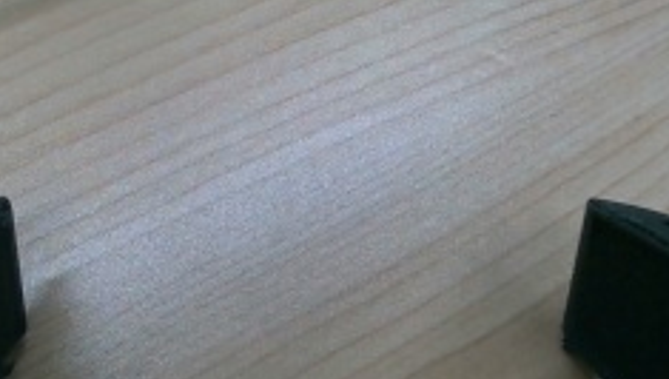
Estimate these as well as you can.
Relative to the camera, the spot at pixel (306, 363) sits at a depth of 99 mm.
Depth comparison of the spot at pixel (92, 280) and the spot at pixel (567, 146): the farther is the spot at pixel (567, 146).
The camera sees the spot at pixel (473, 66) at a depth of 132 mm.
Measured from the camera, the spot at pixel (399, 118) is 123 mm away.
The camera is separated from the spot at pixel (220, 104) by 119 mm.
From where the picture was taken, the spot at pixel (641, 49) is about 140 mm away.
